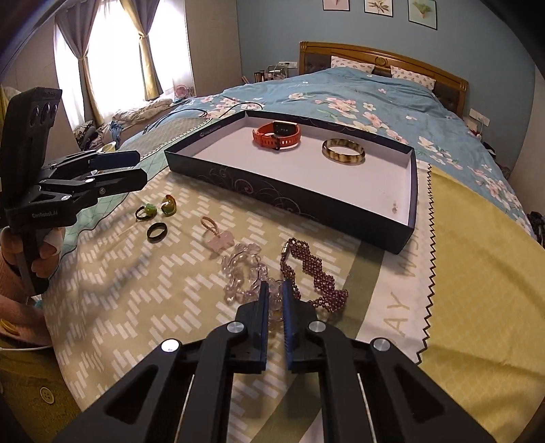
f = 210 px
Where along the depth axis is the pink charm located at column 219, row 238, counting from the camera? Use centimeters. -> ~17 cm
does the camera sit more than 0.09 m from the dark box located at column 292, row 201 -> yes
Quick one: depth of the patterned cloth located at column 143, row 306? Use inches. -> ~5 in
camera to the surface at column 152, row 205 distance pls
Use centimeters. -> ~20 cm
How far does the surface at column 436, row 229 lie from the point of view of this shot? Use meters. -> ~0.17 m
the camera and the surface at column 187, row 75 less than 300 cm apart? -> yes
